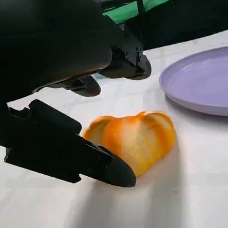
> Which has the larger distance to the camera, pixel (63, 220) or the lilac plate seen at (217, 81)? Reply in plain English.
Farther: the lilac plate seen at (217, 81)
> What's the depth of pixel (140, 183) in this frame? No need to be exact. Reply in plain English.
Pixel (140, 183) sits about 18 cm away.
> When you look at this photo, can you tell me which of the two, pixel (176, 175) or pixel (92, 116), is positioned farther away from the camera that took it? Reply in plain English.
pixel (92, 116)
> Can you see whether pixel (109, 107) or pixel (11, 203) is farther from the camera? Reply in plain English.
It would be pixel (109, 107).
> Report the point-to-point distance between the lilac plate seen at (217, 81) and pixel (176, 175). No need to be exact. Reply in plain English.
Just about 19 cm.
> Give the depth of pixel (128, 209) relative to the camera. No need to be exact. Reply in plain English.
16 cm from the camera.
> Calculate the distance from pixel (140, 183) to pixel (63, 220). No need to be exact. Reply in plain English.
Best guess: 8 cm.
